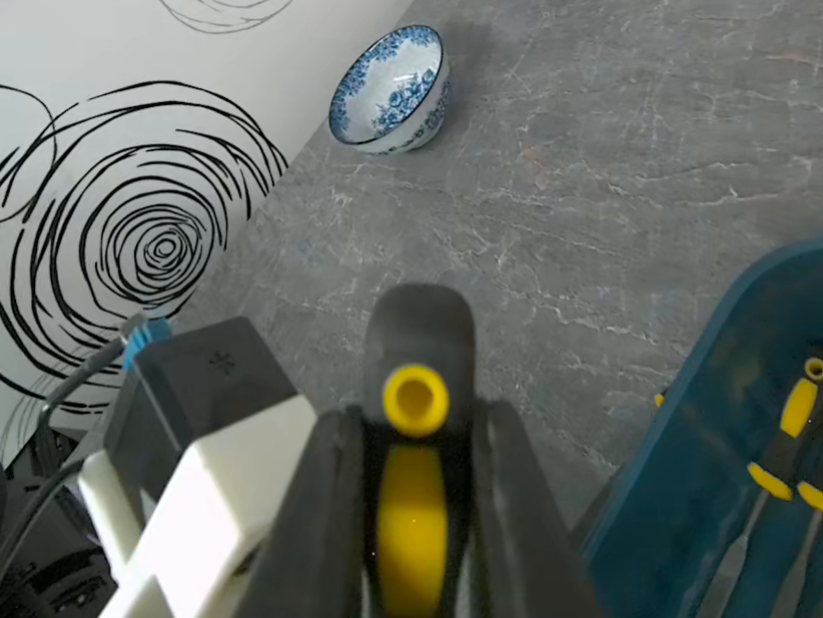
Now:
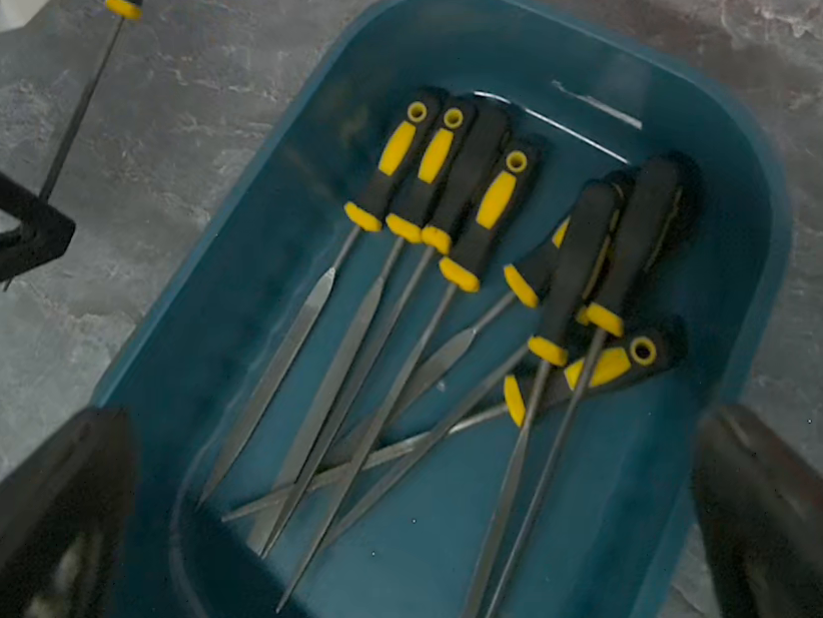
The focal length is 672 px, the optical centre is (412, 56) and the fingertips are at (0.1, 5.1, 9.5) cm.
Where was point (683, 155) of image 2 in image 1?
out of view
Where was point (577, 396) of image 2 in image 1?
out of view
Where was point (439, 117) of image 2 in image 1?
out of view
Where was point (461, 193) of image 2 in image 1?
out of view
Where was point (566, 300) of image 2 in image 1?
out of view
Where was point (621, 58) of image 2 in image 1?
out of view
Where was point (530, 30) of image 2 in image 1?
out of view
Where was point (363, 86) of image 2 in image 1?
[752, 340]
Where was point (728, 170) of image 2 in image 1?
out of view
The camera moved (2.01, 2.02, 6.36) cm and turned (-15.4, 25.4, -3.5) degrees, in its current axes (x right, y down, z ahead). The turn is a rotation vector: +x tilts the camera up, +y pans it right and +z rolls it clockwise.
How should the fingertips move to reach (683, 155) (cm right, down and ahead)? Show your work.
Same point in image 1: out of view, so can't triangulate
Estimated depth: about 25.1 cm
Right of the camera: about 10.1 cm
Down from the camera: about 3.4 cm
From the fingertips = (right, down, depth) - fingertips = (10.1, 3.4, 25.1) - (0.1, 5.1, 9.5) = (10.0, -1.7, 15.6) cm
Between the fingers? no
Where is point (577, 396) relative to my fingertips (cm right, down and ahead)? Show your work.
Same point in image 1: out of view, so can't triangulate
Estimated depth: about 23.1 cm
Right of the camera: about 5.7 cm
Down from the camera: about 10.9 cm
From the fingertips = (right, down, depth) - fingertips = (5.7, 10.9, 23.1) - (0.1, 5.1, 9.5) = (5.6, 5.8, 13.6) cm
Between the fingers? no
